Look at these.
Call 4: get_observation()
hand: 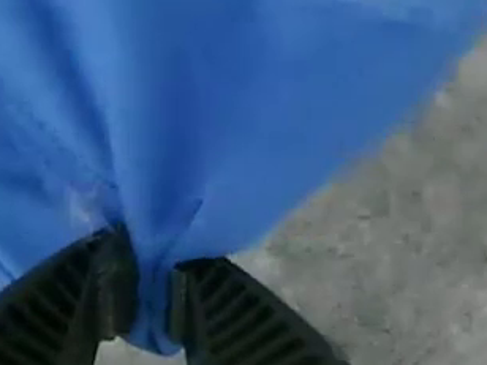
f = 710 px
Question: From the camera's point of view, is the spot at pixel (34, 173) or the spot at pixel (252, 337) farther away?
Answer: the spot at pixel (34, 173)

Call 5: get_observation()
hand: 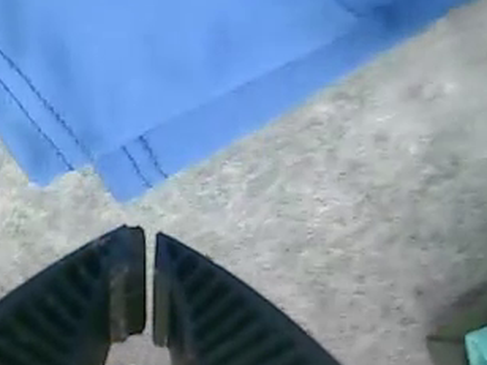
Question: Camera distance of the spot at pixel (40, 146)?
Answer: approximately 20.6 cm

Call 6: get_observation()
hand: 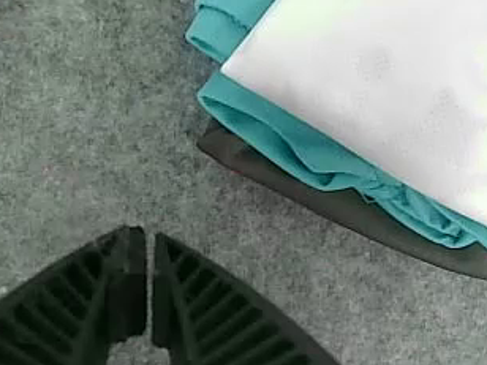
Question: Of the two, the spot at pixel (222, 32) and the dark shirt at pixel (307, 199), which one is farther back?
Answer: the dark shirt at pixel (307, 199)

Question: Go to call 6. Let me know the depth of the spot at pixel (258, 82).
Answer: approximately 20.0 cm

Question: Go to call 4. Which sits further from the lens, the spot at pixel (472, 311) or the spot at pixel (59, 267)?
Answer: the spot at pixel (472, 311)

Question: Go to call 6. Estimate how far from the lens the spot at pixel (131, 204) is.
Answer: approximately 26.1 cm

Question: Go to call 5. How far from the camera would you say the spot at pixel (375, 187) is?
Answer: approximately 22.1 cm

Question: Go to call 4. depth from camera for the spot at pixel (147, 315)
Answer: approximately 13.7 cm

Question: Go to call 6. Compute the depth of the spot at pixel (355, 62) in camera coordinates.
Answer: approximately 19.9 cm

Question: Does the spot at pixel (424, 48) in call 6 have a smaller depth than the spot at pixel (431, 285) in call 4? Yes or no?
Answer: yes

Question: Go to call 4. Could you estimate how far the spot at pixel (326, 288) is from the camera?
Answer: approximately 25.8 cm

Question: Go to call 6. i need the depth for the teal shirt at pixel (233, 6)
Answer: approximately 21.0 cm

